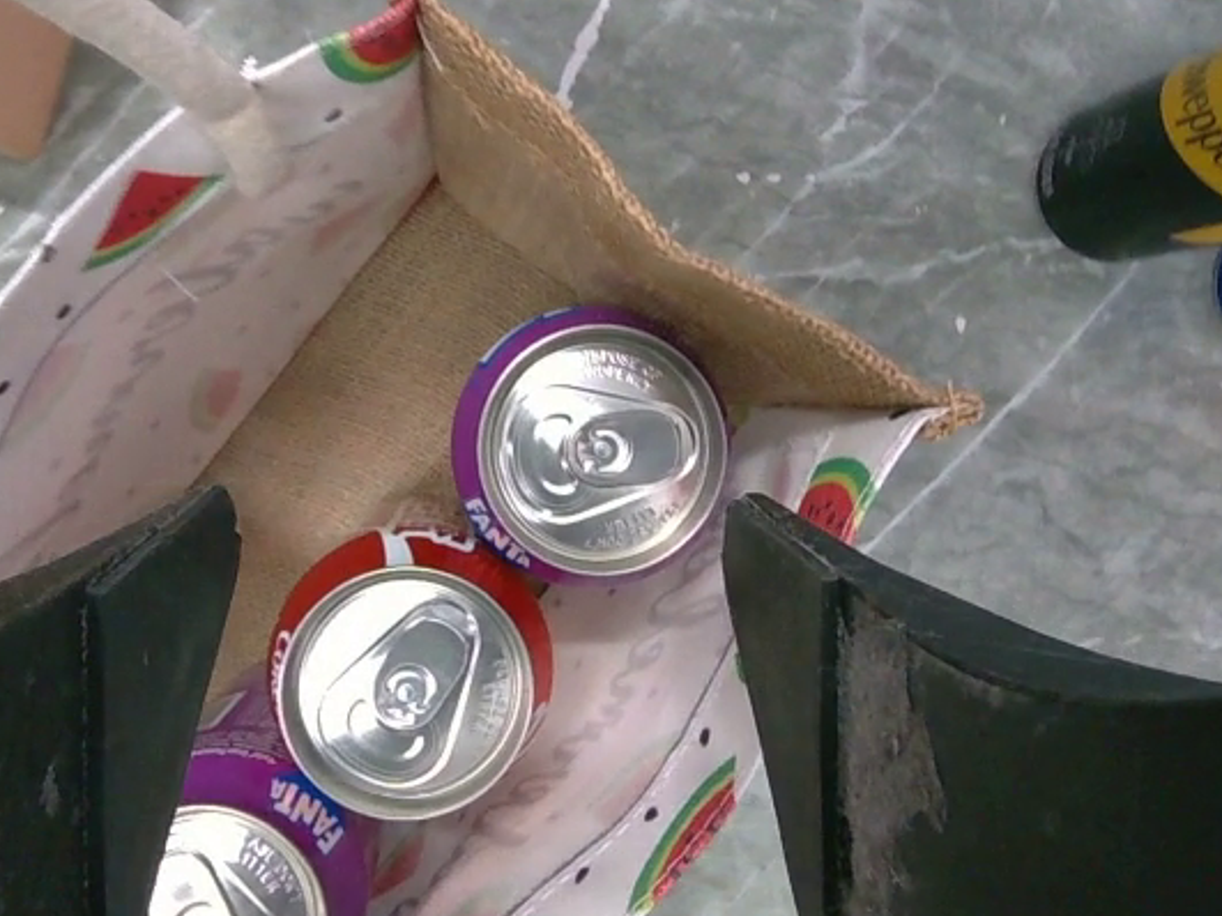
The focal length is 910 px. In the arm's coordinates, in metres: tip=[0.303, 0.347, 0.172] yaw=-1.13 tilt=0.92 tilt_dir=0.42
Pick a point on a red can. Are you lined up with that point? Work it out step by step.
Red can: pixel (413, 689)
Spot straight below the gripper: (494, 486)
Offset right in the picture: about -0.016 m
Offset up in the picture: about -0.042 m
Picture right, in the arm's axes = (cos(yaw), sin(yaw)) = (cos(-1.13), sin(-1.13)) = (0.427, -0.904)
Picture up, in the arm's axes = (-sin(yaw), cos(yaw)) = (0.904, 0.427)
Move = offset right * picture right + offset up * picture up = -0.016 * (0.427, -0.904) + (-0.042) * (0.904, 0.427) = (-0.045, -0.003) m
Target = tip + move = (0.303, 0.347) + (-0.045, -0.003) = (0.258, 0.344) m
Distance to move = sqrt((-0.045)^2 + (-0.003)^2) = 0.045 m
Lined up (within 0.02 m)? 0.045 >= 0.02, so no
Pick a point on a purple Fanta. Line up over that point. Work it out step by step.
Purple Fanta: pixel (604, 447)
Spot straight below the gripper: (494, 486)
Offset right in the picture: about 0.024 m
Offset up in the picture: about 0.009 m
Picture right, in the arm's axes = (cos(yaw), sin(yaw)) = (cos(-1.13), sin(-1.13)) = (0.427, -0.904)
Picture up, in the arm's axes = (-sin(yaw), cos(yaw)) = (0.904, 0.427)
Move = offset right * picture right + offset up * picture up = 0.024 * (0.427, -0.904) + 0.009 * (0.904, 0.427) = (0.018, -0.018) m
Target = tip + move = (0.303, 0.347) + (0.018, -0.018) = (0.321, 0.329) m
Distance to move = sqrt(0.018^2 + (-0.018)^2) = 0.025 m
Lined up already (within 0.02 m)? 0.025 >= 0.02, so no
